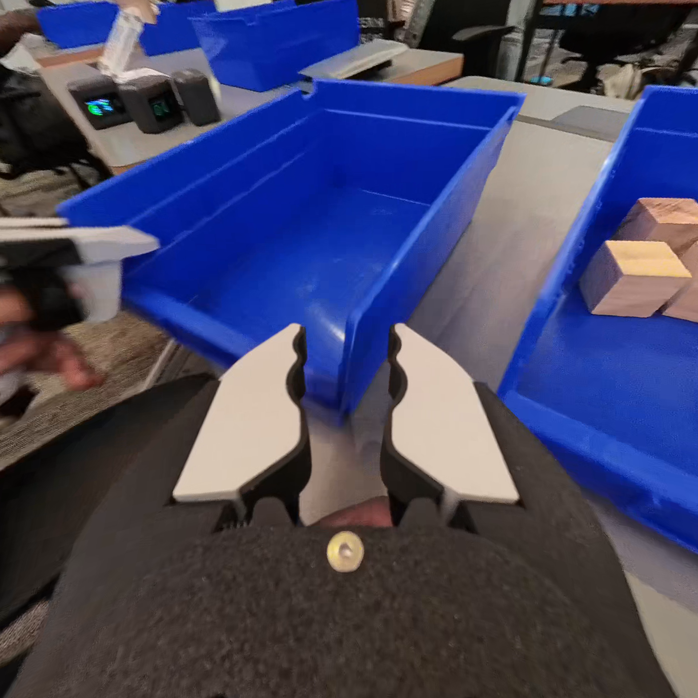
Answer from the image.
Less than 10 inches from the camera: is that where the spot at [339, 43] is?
no
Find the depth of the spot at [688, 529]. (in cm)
11.5 centimetres
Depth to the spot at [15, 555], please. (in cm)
16.7 centimetres
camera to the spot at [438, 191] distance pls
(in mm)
310 millimetres
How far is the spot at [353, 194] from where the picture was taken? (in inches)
14.0 inches
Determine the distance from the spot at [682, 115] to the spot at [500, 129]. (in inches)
5.8 inches
